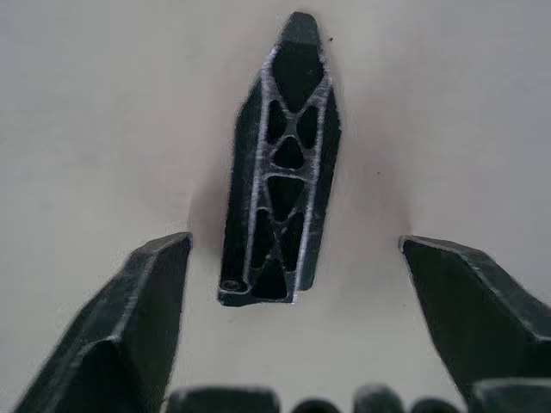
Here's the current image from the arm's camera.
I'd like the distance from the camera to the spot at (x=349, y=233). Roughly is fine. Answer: The spot at (x=349, y=233) sits about 11 cm away.
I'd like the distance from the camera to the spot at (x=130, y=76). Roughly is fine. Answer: The spot at (x=130, y=76) sits about 9 cm away.
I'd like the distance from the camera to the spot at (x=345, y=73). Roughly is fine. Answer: The spot at (x=345, y=73) sits about 10 cm away.
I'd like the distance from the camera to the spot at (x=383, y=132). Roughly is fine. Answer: The spot at (x=383, y=132) sits about 10 cm away.
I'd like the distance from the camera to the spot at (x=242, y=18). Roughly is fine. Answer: The spot at (x=242, y=18) sits about 9 cm away.
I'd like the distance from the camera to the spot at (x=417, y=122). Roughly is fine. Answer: The spot at (x=417, y=122) sits about 10 cm away.
